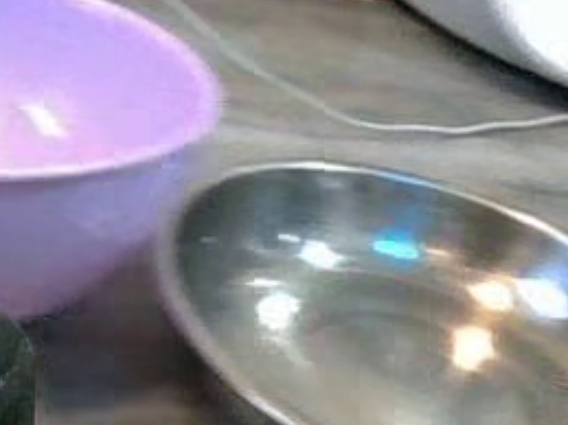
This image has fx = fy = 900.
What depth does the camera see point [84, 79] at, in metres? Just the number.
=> 0.253
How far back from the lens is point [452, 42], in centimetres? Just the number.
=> 64.4
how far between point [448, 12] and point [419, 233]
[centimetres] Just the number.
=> 36.1
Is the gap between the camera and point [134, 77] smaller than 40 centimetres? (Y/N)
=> Y.
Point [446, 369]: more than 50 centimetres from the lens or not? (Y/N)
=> N.
